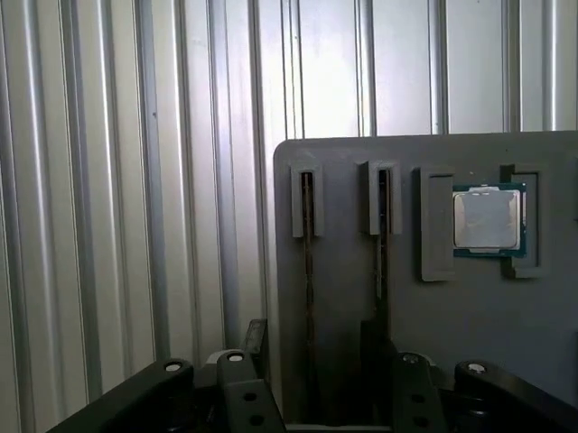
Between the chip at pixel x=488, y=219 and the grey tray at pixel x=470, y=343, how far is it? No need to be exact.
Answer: 7 cm
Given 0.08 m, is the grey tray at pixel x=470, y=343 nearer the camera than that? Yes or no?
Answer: no
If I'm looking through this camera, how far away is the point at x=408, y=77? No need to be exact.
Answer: 19 cm
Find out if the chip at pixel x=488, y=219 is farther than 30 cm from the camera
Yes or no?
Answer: no
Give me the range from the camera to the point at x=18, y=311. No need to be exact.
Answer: 20 cm
